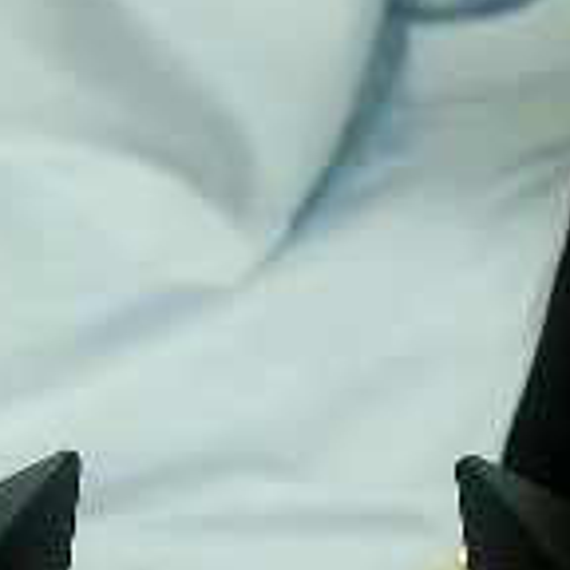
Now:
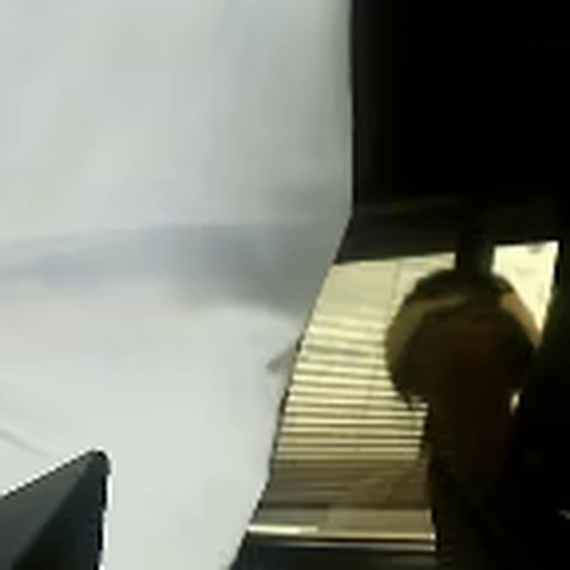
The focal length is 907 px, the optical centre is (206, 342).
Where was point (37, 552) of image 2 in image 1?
on the gripper
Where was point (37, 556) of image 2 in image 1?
on the gripper
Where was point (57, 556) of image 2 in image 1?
on the gripper
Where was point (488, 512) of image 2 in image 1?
on the gripper
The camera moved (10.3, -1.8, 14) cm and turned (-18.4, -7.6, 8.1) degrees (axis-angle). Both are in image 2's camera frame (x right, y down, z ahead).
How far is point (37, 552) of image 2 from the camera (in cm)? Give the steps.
Match in image 1: it moves with the camera, so can't triangulate
Depth ~ 14.1 cm
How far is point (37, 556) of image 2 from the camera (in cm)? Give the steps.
Match in image 1: it moves with the camera, so can't triangulate
Depth ~ 14.1 cm
